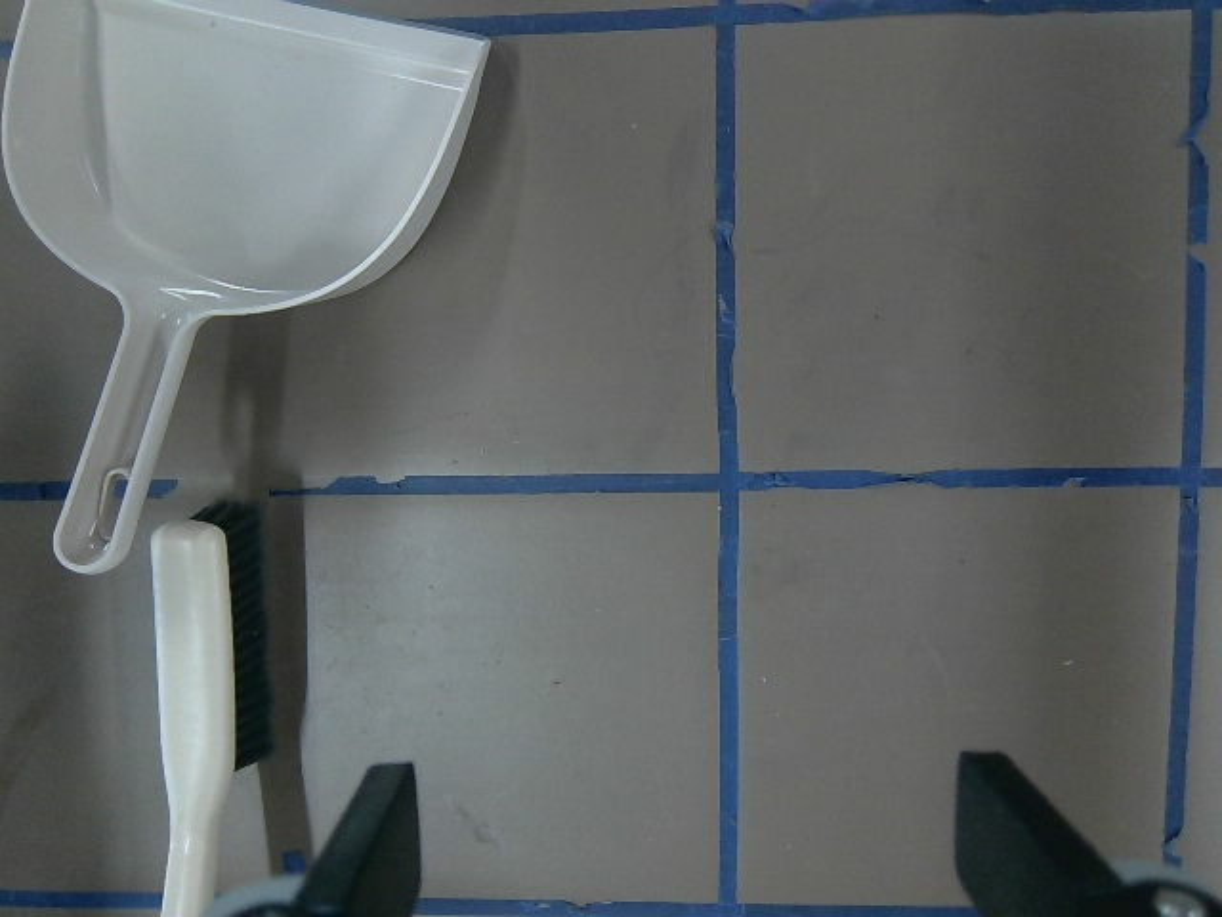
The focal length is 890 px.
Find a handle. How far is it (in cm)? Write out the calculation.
Location: (96, 530)
Edge pixels: (81, 572), (164, 314)
Apparent span = √((164 - 81)² + (572 - 314)²) = 271 px
Real span ≈ 12.4 cm
Depth = focal length · real span / apparent span = 890 · 12.4 / 271 = 40.7 cm
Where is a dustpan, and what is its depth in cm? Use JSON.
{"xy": [222, 157], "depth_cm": 46.8}
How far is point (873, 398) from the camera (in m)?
0.460
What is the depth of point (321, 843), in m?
0.503
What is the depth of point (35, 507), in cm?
49.5
